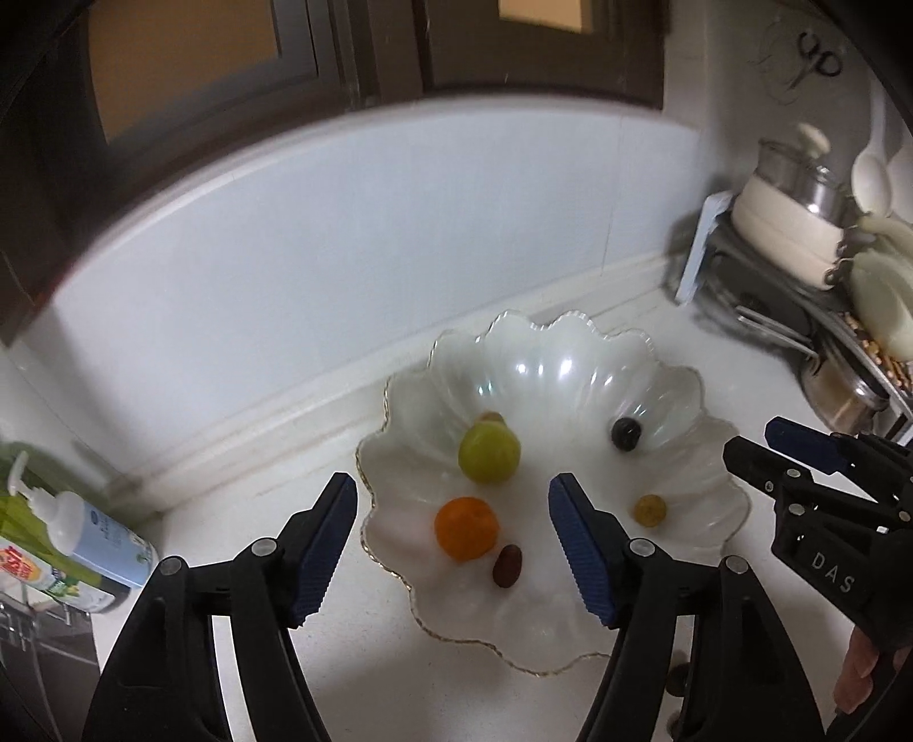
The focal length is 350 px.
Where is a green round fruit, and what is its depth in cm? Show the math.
Location: (489, 454)
Opposite edges: (466, 476), (511, 431)
Size in pixels = √((511 - 466)² + (476 - 431)²) = 64 px
Physical size ≈ 4.7 cm
Depth = focal length · physical size / size in pixels = 350 · 4.7 / 64 = 25.7 cm
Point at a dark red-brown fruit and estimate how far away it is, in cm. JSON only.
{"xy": [507, 565], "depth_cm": 21.7}
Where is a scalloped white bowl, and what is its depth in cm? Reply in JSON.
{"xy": [679, 388], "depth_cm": 25.5}
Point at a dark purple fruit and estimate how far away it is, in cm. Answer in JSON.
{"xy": [625, 434], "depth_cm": 26.6}
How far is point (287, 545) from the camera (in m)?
0.075
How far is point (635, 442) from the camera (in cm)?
26.7
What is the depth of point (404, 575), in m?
0.186
